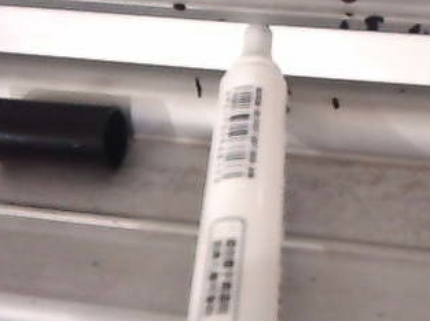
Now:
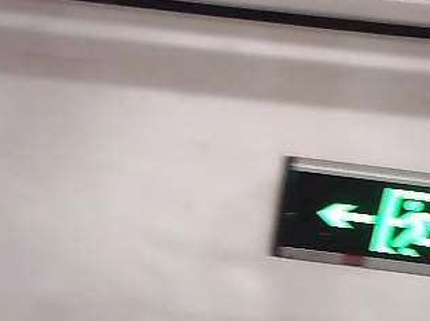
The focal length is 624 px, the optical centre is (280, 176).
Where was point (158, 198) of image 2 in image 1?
hidden
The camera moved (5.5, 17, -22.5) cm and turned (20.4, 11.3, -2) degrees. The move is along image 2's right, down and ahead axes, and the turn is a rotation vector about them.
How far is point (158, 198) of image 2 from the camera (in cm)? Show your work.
Same point in image 1: hidden, so can't triangulate
Estimated depth ≈ 70.0 cm
